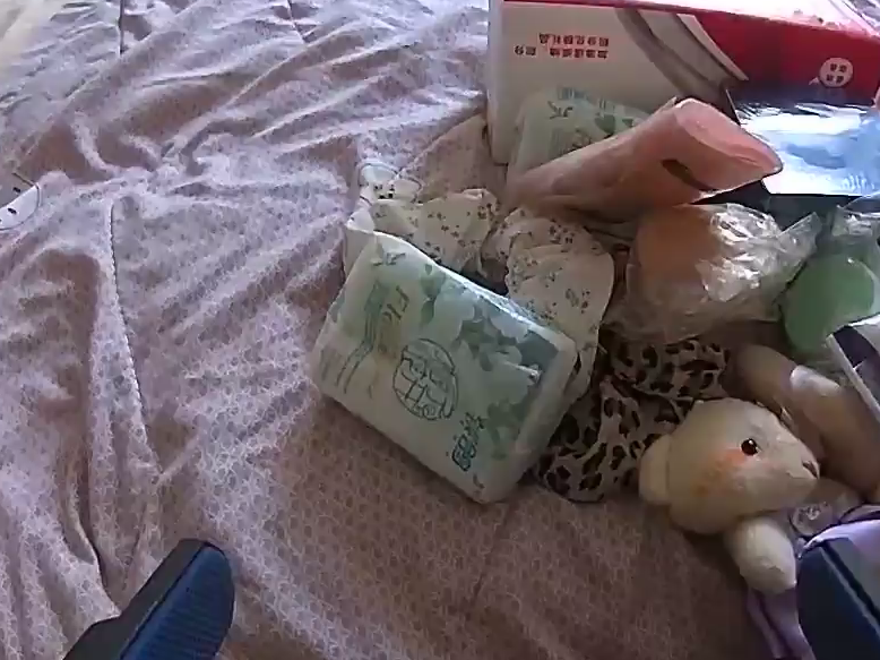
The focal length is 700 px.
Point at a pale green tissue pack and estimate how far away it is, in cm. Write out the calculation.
Location: (436, 359)
Endpoints: (334, 301), (550, 435)
Span in the image = √((550 - 334)² + (435 - 301)²) = 254 px
Physical span ≈ 8.1 cm
Distance from the camera = focal length · physical span / span in the image = 700 · 8.1 / 254 = 22.3 cm
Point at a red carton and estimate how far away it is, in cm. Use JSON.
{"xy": [637, 33], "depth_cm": 25.7}
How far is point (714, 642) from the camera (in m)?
0.20
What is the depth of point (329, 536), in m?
0.21
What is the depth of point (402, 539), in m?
0.21
